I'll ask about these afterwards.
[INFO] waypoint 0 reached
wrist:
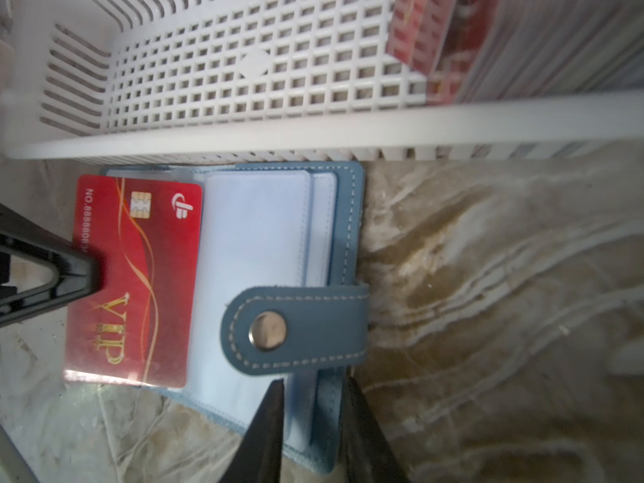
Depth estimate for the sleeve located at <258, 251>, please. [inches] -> 4.2in
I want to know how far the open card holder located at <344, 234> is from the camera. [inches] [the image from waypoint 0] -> 3.8in
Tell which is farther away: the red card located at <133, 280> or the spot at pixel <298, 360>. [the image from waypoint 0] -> the red card located at <133, 280>
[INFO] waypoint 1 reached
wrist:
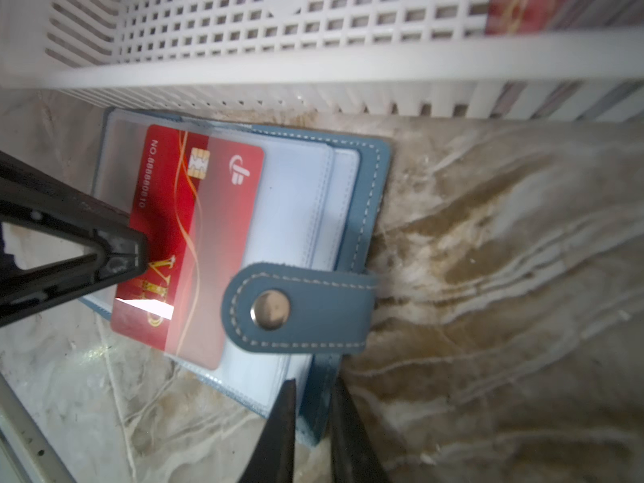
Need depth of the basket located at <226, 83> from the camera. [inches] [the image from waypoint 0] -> 5.0in
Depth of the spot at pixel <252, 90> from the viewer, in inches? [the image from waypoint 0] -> 4.8in
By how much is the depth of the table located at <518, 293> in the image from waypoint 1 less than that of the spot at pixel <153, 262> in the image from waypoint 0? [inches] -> 1.5in
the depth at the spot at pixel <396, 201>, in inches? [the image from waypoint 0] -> 3.8in
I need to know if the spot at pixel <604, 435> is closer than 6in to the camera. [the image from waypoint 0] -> yep
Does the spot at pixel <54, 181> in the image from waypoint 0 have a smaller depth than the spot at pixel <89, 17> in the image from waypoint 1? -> nope
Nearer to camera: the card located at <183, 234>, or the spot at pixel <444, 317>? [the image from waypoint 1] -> the spot at pixel <444, 317>
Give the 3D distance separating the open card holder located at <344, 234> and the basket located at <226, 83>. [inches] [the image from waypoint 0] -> 3.7in
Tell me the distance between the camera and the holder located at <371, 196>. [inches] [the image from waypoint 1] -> 3.7in
